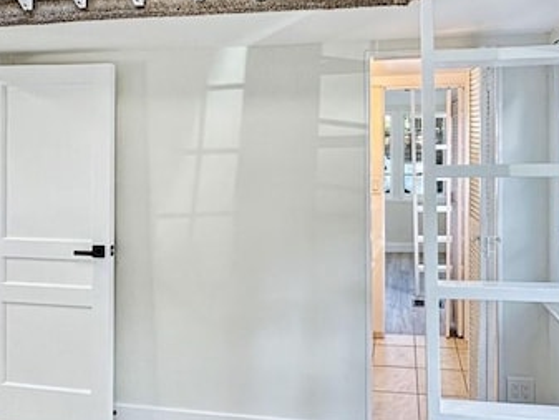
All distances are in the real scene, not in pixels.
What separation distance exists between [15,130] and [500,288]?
2.77 metres

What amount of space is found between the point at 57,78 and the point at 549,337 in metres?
2.95

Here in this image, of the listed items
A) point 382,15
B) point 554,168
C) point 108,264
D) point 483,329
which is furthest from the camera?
point 108,264

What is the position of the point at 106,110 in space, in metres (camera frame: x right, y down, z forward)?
(-0.94, -0.56, 2.92)

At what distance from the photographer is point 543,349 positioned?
8.31ft

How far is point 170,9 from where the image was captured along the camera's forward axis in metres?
2.13

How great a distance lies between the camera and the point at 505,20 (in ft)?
6.80

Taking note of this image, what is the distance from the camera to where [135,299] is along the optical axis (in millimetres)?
3121

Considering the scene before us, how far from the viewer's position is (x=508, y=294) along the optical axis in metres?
1.48

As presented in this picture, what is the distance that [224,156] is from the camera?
2865 millimetres

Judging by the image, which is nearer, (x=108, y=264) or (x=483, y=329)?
(x=483, y=329)

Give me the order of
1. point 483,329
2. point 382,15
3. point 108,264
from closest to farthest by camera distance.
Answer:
point 382,15
point 483,329
point 108,264

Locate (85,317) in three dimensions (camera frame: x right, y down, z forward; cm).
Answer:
(-105, 57, 308)

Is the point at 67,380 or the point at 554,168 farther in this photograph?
the point at 67,380

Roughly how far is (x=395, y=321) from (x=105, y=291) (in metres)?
2.71

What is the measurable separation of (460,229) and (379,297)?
0.99m

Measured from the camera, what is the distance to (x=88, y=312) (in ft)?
10.1

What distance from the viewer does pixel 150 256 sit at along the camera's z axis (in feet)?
10.1

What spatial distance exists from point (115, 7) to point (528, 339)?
252cm

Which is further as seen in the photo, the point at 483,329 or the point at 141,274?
the point at 141,274

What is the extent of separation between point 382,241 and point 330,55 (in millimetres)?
2180

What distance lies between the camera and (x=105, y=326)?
306 centimetres

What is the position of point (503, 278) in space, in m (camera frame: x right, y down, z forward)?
(1.12, 0.34, 2.51)
